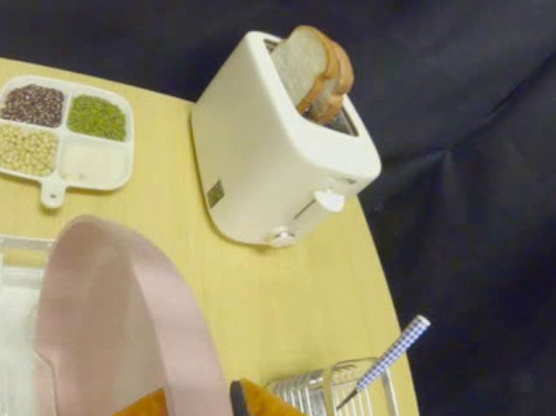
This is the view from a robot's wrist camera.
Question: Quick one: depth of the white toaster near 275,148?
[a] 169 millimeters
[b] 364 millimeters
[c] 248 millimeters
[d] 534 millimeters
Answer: b

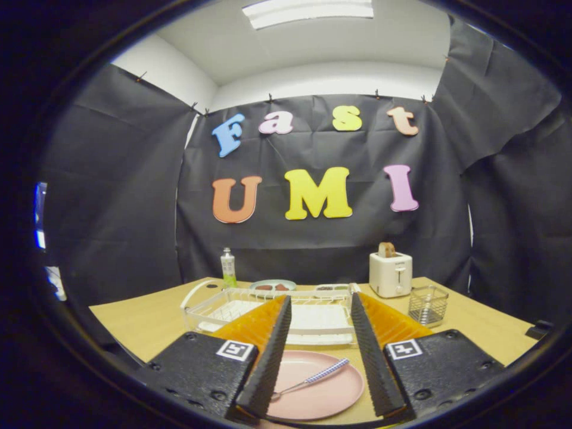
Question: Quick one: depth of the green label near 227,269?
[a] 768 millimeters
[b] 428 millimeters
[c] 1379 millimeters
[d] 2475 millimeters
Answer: a

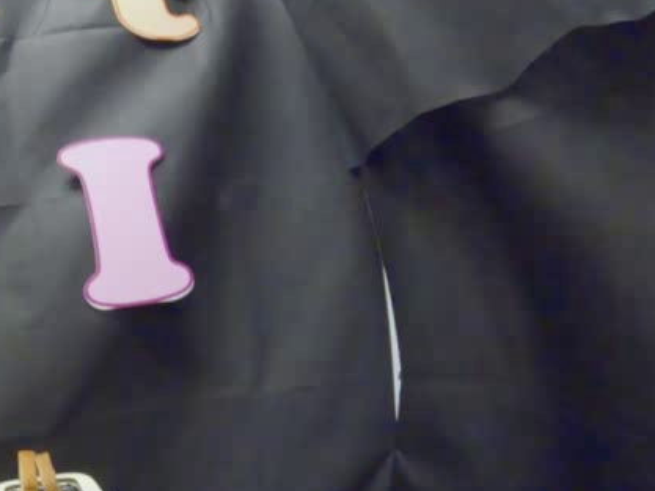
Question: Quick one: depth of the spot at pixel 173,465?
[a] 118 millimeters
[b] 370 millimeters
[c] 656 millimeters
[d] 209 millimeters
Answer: c

